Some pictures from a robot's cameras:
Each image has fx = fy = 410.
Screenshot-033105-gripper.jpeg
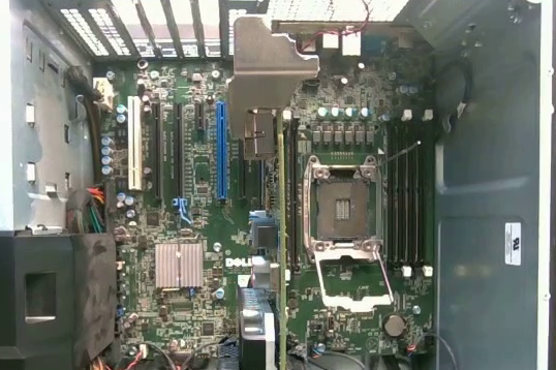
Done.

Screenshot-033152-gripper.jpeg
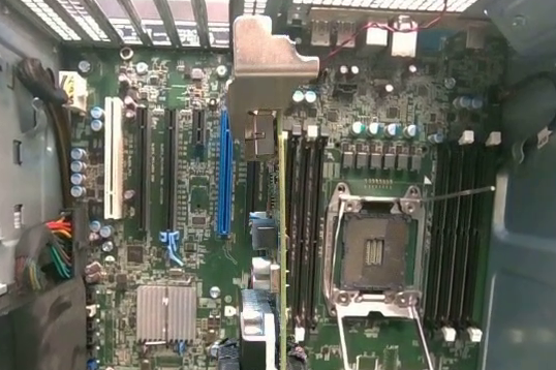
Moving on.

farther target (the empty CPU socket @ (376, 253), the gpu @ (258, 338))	The empty CPU socket.
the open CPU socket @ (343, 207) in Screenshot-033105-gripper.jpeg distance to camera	393 mm.
